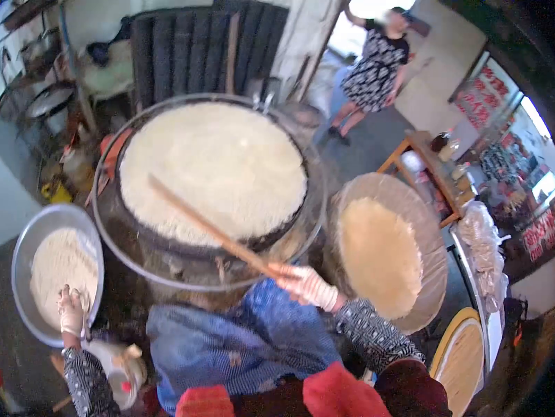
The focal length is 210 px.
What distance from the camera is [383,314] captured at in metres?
0.82

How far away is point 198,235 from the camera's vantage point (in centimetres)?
50.0

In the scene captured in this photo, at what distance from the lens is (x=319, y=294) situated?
412mm

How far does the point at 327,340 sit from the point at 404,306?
24.72 inches

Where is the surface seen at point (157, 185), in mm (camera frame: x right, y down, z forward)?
(-323, -63, 510)

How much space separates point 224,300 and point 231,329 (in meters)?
0.37

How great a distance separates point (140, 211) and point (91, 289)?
0.43m

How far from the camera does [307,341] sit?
1.527 ft

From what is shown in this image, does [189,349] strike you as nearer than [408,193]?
Yes

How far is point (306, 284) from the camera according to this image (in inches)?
16.43

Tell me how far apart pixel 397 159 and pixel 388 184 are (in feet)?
0.67

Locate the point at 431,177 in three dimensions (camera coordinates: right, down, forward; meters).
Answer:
(0.869, -0.165, 0.956)

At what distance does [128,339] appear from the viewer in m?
0.56

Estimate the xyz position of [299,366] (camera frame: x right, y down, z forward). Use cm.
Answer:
(6.2, 37.4, 40.5)

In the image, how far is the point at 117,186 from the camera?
49.1cm

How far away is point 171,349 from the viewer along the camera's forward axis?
0.40 meters

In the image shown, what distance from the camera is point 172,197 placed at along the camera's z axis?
1.682 feet

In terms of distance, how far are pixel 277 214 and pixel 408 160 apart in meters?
0.90

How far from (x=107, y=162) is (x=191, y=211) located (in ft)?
1.19
